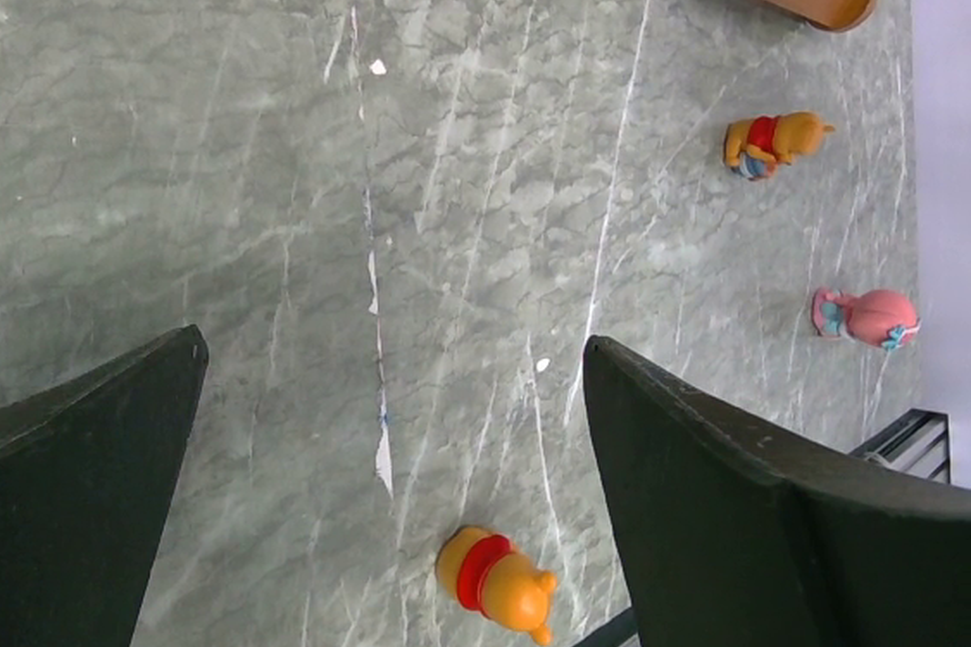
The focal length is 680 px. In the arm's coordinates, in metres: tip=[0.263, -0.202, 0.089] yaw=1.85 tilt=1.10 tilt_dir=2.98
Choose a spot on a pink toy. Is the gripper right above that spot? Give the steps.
Pink toy: pixel (880, 318)
Where the gripper would land: (240, 332)
Gap right in the image ≈ 0.412 m
Gap up in the image ≈ 0.004 m
Image right, in the arm's axes = (cos(yaw), sin(yaw)) = (cos(1.85), sin(1.85)) = (-0.276, 0.961)
Image up, in the arm's axes = (-sin(yaw), cos(yaw)) = (-0.961, -0.276)
Move = gap right · image right + gap up · image up = 0.412 · (-0.276, 0.961) + 0.004 · (-0.961, -0.276) = (-0.118, 0.395) m
Target = tip + move = (0.263, -0.202) + (-0.118, 0.395) = (0.145, 0.193) m
Length of the move = √((-0.118)² + 0.395²) = 0.412 m
Lined up (within 0.02 m)? 0.412 ≥ 0.02, so no
